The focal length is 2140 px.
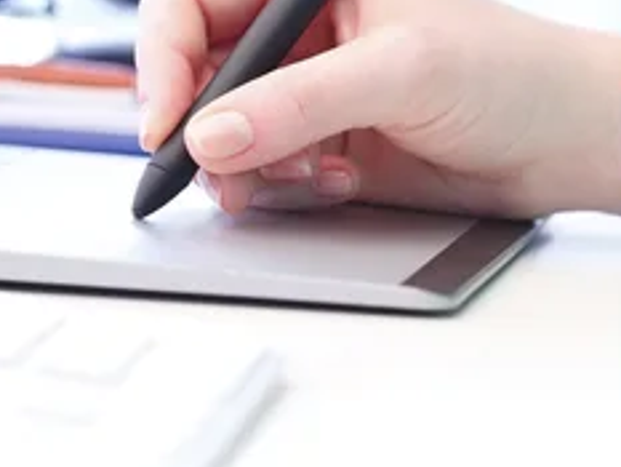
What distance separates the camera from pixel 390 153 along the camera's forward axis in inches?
30.2

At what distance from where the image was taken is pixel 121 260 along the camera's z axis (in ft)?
2.00

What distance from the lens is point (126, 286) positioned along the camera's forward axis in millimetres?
607

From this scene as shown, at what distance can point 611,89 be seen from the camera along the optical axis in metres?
0.76

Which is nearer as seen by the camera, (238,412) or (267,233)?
(238,412)

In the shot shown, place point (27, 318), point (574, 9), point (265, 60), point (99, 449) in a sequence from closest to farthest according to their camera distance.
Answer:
point (99, 449) < point (27, 318) < point (265, 60) < point (574, 9)

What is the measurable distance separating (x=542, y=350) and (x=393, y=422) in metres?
0.09

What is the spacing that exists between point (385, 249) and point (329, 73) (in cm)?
6

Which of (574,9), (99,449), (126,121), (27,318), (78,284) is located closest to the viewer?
(99,449)

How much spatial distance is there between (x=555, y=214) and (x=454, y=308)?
7.3 inches

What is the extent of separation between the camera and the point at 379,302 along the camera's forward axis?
23.7 inches

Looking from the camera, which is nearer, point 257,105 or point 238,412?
point 238,412

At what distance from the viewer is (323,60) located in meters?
0.70

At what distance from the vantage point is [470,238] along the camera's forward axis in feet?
2.30

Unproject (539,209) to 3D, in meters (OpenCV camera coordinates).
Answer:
(0.08, -0.01, 0.76)

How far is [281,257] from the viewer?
0.64 metres

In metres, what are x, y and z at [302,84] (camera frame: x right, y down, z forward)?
(0.00, -0.05, 0.68)

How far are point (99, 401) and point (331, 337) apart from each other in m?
0.15

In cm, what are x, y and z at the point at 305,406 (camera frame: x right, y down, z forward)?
(0, 4, 49)

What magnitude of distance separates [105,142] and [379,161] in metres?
0.14

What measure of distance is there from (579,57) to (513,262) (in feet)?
0.33

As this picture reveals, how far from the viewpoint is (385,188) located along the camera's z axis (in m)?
0.76

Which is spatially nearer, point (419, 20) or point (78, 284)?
point (78, 284)
